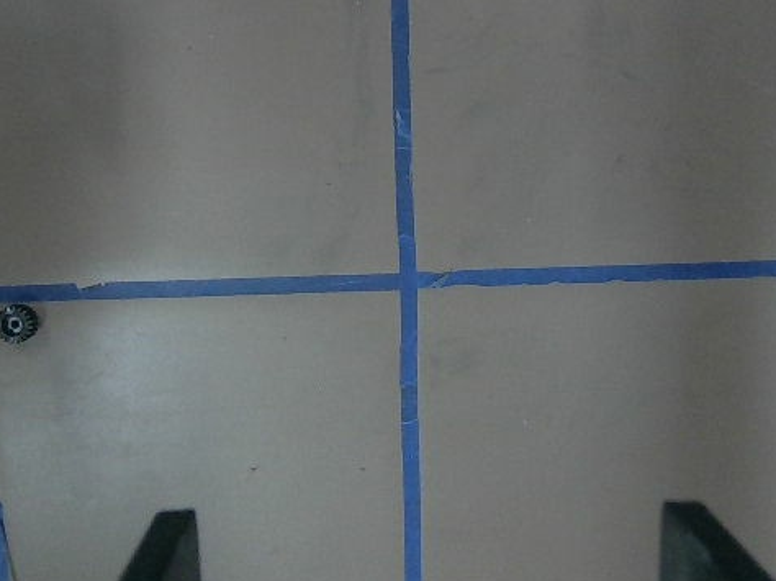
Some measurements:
Query: Would the gripper still be short of the small black toothed bearing gear near (17, 321) after advancing 70 cm in the direction it points? Return JSON.
Result: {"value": false}
Query: Give the lateral move that would center the gripper on the small black toothed bearing gear near (17, 321). Measure in cm. Return JSON. Positive means right.
Result: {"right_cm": -21.2}
